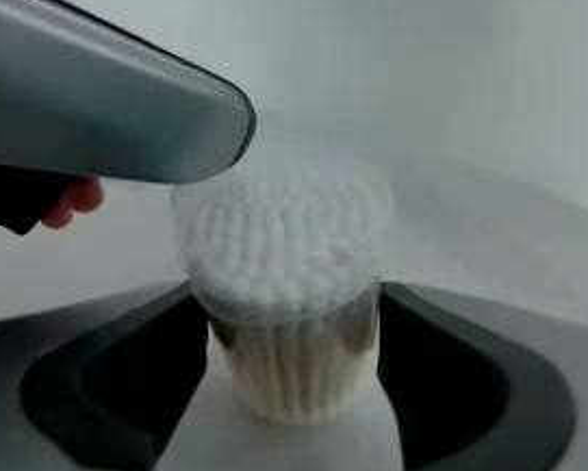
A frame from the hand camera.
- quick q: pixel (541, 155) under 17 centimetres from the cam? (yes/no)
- No.
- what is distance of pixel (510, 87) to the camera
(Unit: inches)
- 11.7 inches.
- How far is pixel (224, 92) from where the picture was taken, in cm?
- 7.0 centimetres.
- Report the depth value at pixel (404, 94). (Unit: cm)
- 34.2 centimetres.
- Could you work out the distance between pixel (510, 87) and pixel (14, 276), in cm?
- 50.3 centimetres.
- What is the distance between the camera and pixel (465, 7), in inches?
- 10.2 inches.
